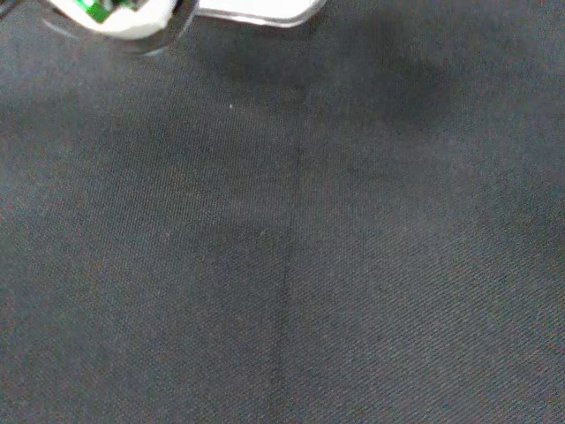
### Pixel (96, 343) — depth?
13.0 cm.

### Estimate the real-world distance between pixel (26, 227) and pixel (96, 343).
3.7 cm.

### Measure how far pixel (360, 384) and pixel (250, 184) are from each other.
6.0 cm.

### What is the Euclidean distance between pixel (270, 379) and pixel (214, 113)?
7.8 cm.

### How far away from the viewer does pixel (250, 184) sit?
15.1 cm.

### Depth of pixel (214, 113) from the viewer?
16.0 cm.

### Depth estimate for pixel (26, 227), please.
14.2 cm.

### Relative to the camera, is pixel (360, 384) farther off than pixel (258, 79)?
Nope.

